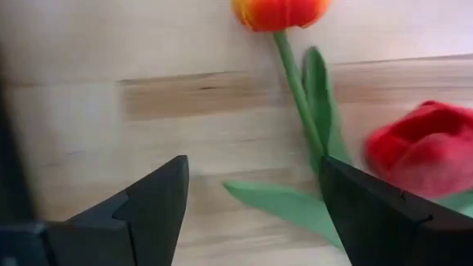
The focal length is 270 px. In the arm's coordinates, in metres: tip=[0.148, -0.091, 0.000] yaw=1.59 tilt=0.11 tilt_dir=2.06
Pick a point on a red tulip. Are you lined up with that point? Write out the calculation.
Red tulip: pixel (429, 148)
Spot straight below the gripper: (253, 162)
Error right in the picture ≈ 0.049 m
Error up in the picture ≈ 0.018 m
Picture right, in the arm's axes = (cos(yaw), sin(yaw)) = (cos(1.59), sin(1.59)) = (-0.019, 1.000)
Picture up, in the arm's axes = (-sin(yaw), cos(yaw)) = (-1.000, -0.019)
Move = error right * picture right + error up * picture up = 0.049 * (-0.019, 1.000) + 0.018 * (-1.000, -0.019) = (-0.019, 0.049) m
Goal = tip + move = (0.148, -0.091) + (-0.019, 0.049) = (0.129, -0.042) m
Length of the move = sqrt((-0.019)^2 + 0.049^2) = 0.053 m
Lined up (within 0.02 m)? 0.053 >= 0.02, so no
